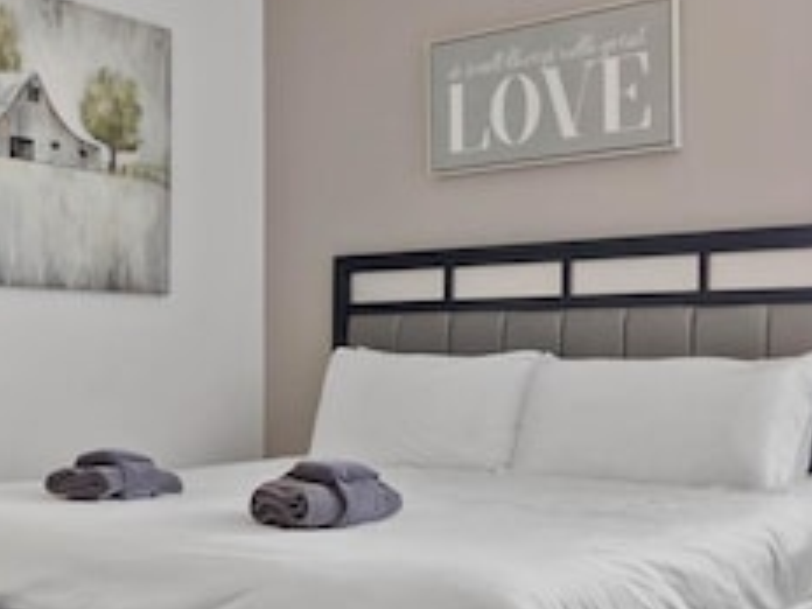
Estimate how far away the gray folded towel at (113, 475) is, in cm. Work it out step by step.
Endpoints: (43, 481), (182, 480)
Actual size: about 34.7 cm
Size in pixels = sqrt((182 - 43)^2 + (481 - 480)^2) = 139 px
Focal length: about 1170 px
Distance from the camera = focal length * actual size / size in pixels = 1170 * 34.7 / 139 = 292.1 cm
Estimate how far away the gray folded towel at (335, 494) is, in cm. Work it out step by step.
Endpoints: (250, 495), (402, 495)
Actual size: about 32.3 cm
Size in pixels = 402 - 250 = 152 px
Distance from the camera = focal length * actual size / size in pixels = 1170 * 32.3 / 152 = 248.6 cm
